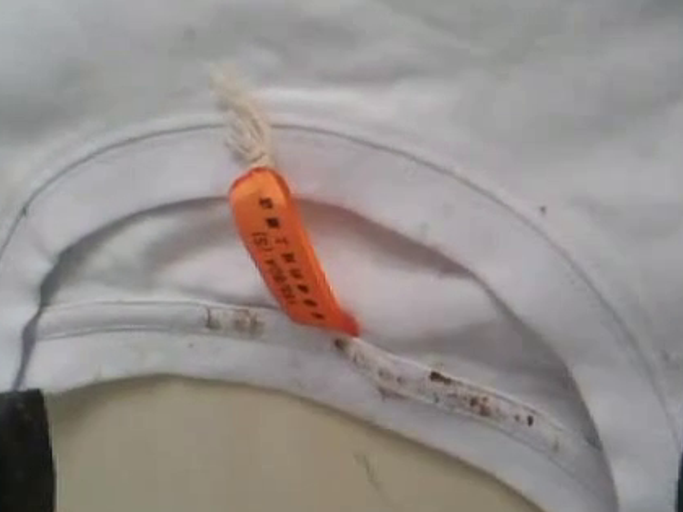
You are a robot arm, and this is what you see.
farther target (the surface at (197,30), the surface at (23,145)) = The surface at (23,145)
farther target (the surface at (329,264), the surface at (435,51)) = The surface at (329,264)
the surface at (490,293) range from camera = 19.4 centimetres
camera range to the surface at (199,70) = 19.8 centimetres
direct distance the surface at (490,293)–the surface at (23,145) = 13.4 centimetres
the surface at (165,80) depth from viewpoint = 20.2 centimetres
